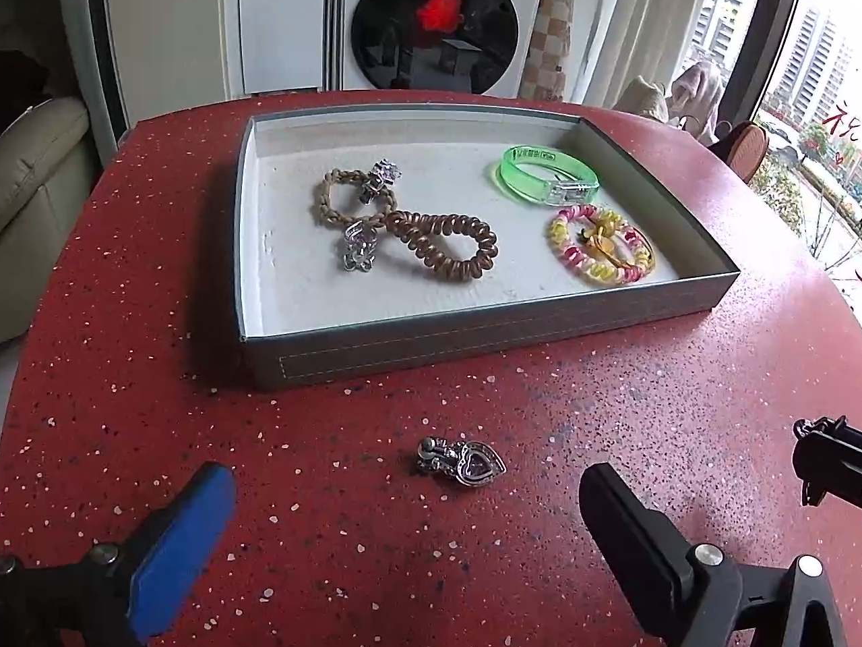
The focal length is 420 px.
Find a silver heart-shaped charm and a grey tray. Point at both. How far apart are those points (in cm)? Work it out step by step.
Silver heart-shaped charm: at (462, 463), depth ≈ 15.6 cm
Grey tray: at (470, 336), depth ≈ 17.1 cm
Offset in the image plane ≈ 5.0 cm
Depth offset = 17.1 − 15.6 = 1.5 cm
Total distance = √(offset in the image plane² + depth offset²) = √(5.0² + 1.5²) = 5.2 cm
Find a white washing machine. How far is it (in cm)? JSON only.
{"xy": [437, 12], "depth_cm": 89.2}
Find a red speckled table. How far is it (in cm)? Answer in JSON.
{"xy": [335, 593], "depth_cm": 12.4}
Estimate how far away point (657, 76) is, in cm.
84.8
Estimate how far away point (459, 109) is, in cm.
29.5
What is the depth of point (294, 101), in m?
0.36
